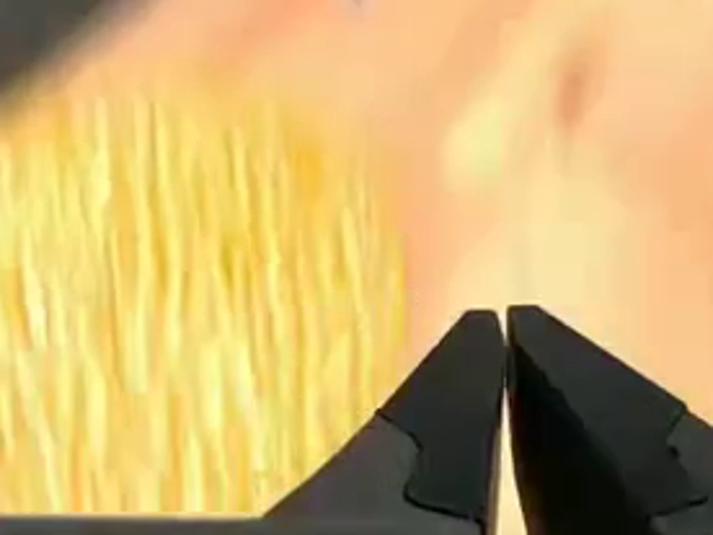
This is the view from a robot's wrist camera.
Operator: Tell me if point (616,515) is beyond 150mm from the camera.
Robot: no
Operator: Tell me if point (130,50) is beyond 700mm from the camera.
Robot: no
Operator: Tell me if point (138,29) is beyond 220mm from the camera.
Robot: yes
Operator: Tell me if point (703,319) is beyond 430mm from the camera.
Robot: no
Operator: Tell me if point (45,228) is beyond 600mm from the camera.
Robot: no
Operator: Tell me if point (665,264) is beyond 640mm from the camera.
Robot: no
